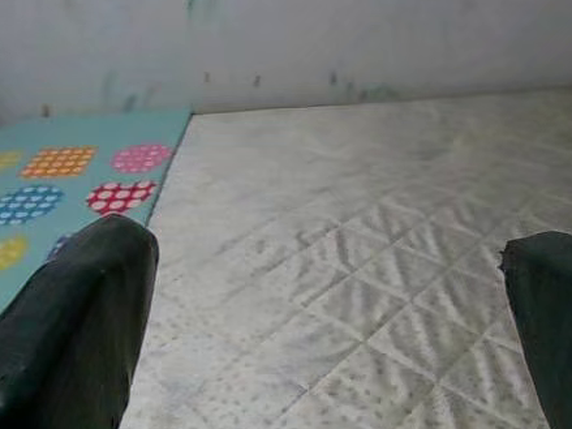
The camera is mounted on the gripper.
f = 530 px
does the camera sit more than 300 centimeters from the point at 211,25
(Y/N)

N

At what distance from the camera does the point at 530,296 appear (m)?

Depth: 0.094 meters.

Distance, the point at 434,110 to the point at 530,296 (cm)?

Looks like 119.3 centimeters.

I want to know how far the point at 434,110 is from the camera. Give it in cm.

Close to 122.0 centimeters.

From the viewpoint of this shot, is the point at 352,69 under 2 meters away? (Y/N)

Y

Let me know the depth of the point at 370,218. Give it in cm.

The depth is 85.5 centimeters.

